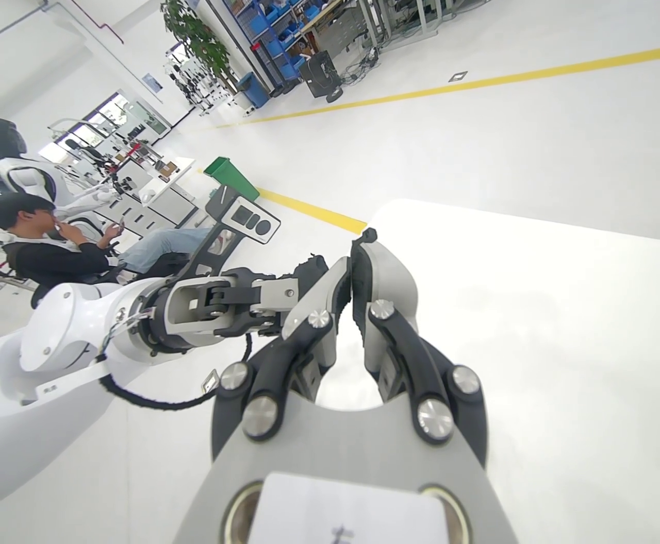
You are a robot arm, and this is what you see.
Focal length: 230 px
| the surface at (285, 58) distance to camera | 396.5 centimetres |
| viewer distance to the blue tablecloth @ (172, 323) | not found |
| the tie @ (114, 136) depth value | tie not found |
| the small black nub @ (368, 236) → the surface at (320, 200) length | 189.4 centimetres |
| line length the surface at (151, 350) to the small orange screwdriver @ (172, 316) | small orange screwdriver not found |
